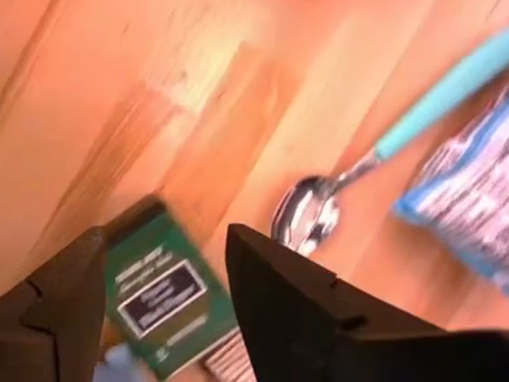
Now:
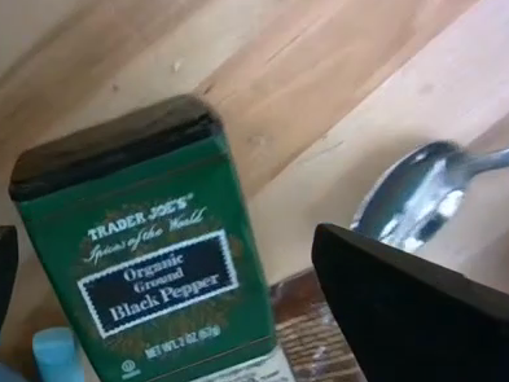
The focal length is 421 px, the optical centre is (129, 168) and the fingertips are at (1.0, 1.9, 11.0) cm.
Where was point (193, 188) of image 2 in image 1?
[162, 240]
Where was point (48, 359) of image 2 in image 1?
[116, 364]
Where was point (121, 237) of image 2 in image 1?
[133, 277]
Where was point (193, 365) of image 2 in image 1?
[197, 344]
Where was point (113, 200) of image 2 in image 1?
[123, 258]
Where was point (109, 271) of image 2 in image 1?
[132, 297]
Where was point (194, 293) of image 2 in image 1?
[183, 299]
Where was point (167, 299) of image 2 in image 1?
[169, 307]
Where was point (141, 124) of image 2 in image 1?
[128, 215]
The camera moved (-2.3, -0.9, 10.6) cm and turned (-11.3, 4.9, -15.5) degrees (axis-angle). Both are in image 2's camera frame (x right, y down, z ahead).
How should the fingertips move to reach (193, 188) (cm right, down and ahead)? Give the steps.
Match in image 1: (162, 240)
Lens distortion: small
Corrected for the turn = (162, 240) rotated by (11.3, -4.9, 15.5) degrees = (117, 158)
Shift in x = 117 - 193 = -76 px
Pixels from centre = 117 - 129 = -12 px
Depth = (focal length · move right - pixels from centre · move ahead) / shift = (421 · (-2.3) - (-12) · 10.6) / (-76) = (-968.3 - (-127.2)) / (-76) = -841.1 / (-76) = 11.1 cm
Right of the camera = (x - centre x) · depth / focal length = (193 - 129) · 11.1 / 421 = 1.7 cm
Down from the camera = (y - centre y) · depth / focal length = (188 - 168) · 11.1 / 421 = 0.5 cm
From the fingertips = (right, down, depth) - fingertips = (1.7, 0.5, 11.1) - (1.0, 1.9, 11.0) = (0.7, -1.4, 0.1) cm
Would the fingertips close on that exact spot? maybe
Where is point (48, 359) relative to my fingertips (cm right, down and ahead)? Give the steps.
Match in image 1: (116, 364)
Lens distortion: small
Corrected for the turn = (116, 364) rotated by (11.3, -4.9, 15.5) degrees = (44, 258)
Shift in y = 258 - 359 = -101 px
Pixels from centre = 258 - 168 = 90 px
Depth = (focal length · move down - pixels from centre · move ahead) / shift = (421 · (-0.9) - 90 · 10.6) / (-101) = (-378.9 - 954) / (-101) = -1332.9 / (-101) = 13.2 cm
Right of the camera = (x - centre x) · depth / focal length = (48 - 129) · 13.2 / 421 = -2.5 cm
Down from the camera = (y - centre y) · depth / focal length = (359 - 168) · 13.2 / 421 = 6.0 cm
From the fingertips = (right, down, depth) - fingertips = (-2.5, 6.0, 13.2) - (1.0, 1.9, 11.0) = (-3.5, 4.1, 2.2) cm
Would the fingertips close on that exact spot? no
